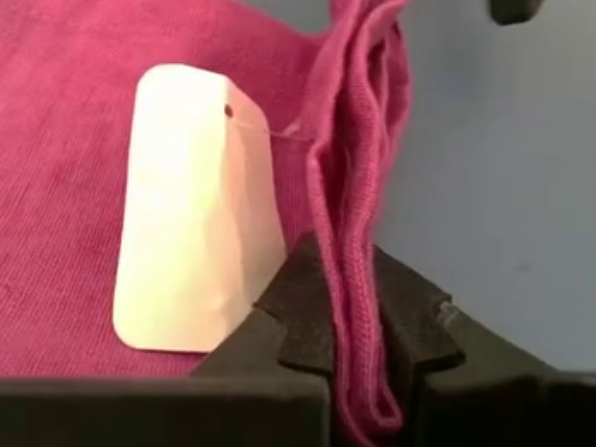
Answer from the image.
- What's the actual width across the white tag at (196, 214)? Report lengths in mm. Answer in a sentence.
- For the white tag at (196, 214), the width is 32 mm.
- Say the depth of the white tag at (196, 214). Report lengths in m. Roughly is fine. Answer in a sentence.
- The white tag at (196, 214) is at a depth of 0.12 m.
